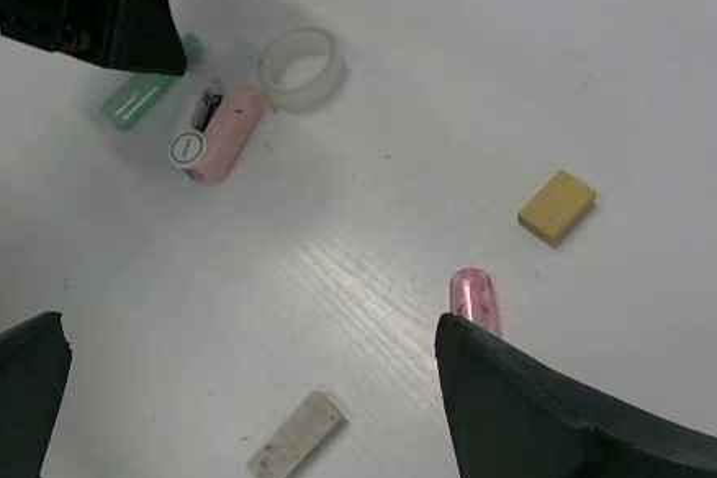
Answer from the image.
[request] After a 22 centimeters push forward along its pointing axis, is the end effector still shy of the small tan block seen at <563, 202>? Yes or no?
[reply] No
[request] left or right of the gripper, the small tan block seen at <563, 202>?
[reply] Right
